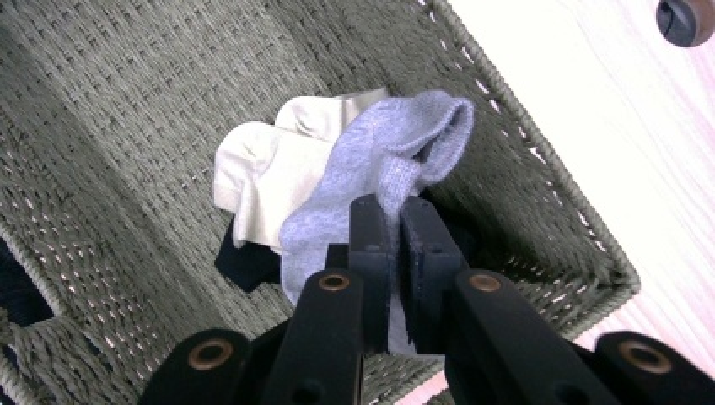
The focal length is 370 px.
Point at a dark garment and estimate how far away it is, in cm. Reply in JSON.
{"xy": [248, 265], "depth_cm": 24.4}
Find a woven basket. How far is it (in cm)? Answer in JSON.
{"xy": [135, 76], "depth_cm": 27.3}
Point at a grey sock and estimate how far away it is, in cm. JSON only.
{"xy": [398, 149], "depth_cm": 12.1}
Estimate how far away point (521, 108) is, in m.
0.16
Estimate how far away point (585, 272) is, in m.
0.19
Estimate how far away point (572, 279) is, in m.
0.20
